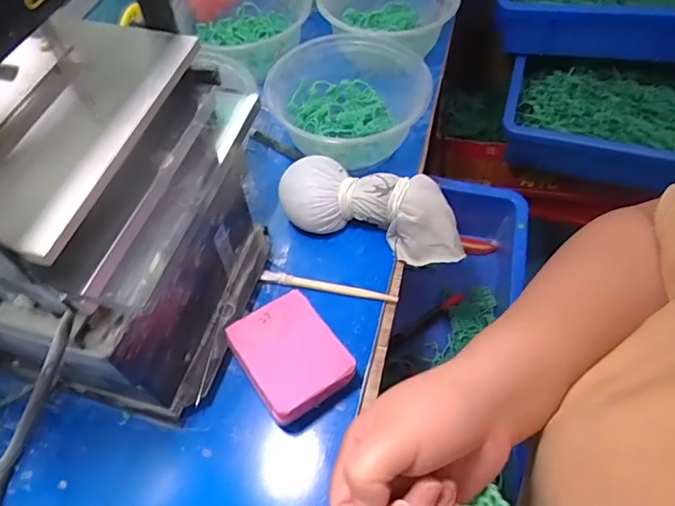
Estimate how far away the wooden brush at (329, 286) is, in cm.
36.7
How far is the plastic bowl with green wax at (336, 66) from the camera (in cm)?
42.8
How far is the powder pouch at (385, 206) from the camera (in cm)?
38.2
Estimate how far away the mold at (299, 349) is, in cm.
32.6
